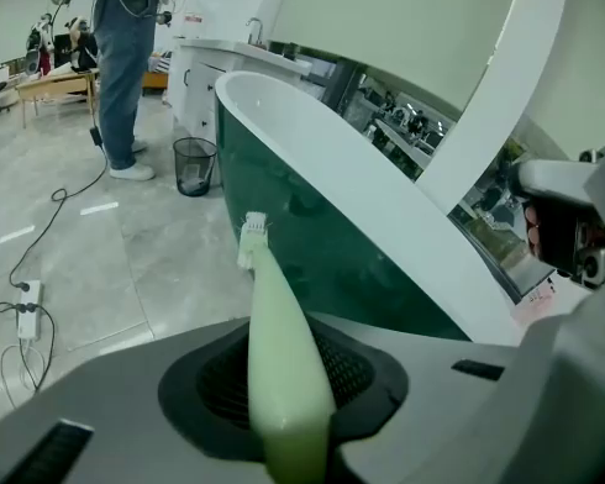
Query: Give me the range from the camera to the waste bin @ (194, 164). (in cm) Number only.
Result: 79.0
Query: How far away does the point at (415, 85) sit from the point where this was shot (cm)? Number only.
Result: 67.7
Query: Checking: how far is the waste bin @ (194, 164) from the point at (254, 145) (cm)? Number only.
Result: 66.8
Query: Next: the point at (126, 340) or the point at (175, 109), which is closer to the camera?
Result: point at (126, 340)
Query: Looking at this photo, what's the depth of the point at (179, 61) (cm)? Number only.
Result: 82.3
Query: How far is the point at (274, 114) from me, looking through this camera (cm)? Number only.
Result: 68.3
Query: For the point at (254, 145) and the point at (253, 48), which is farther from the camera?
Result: point at (253, 48)
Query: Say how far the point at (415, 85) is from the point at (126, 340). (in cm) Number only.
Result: 161.1
